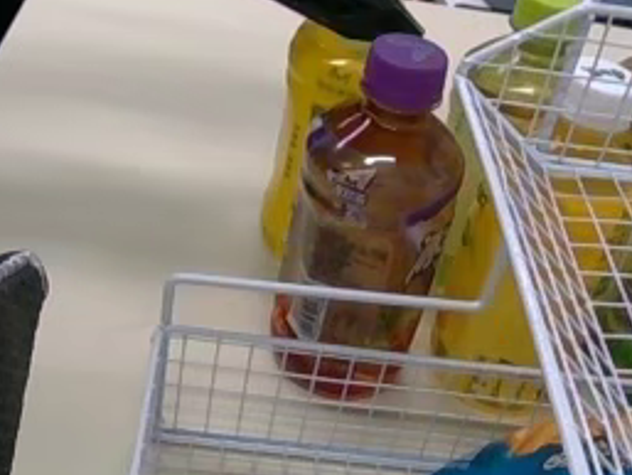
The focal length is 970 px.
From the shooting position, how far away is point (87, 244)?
45.3 cm

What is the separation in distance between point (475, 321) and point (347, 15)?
0.425 feet

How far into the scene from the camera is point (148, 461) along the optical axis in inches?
14.17

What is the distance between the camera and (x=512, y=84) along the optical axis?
30.3 cm

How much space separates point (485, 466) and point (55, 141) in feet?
1.011

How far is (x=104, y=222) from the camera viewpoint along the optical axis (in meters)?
0.466

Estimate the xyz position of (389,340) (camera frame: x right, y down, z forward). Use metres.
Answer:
(0.029, 0.041, 0.385)

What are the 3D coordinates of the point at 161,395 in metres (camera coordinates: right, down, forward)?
(-0.059, 0.060, 0.368)

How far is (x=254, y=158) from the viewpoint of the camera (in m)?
0.530

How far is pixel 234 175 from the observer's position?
51.5 centimetres

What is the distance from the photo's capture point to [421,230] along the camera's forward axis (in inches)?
13.92

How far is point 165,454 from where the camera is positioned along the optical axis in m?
0.370

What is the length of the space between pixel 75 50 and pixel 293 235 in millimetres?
283

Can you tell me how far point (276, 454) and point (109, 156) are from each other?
20.9 centimetres

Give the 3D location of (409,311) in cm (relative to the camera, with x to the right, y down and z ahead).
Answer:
(3.6, 2.8, 37.8)

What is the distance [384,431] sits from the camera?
39.3 cm

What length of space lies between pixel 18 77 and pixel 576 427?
465mm

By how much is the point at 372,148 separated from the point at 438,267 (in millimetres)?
86
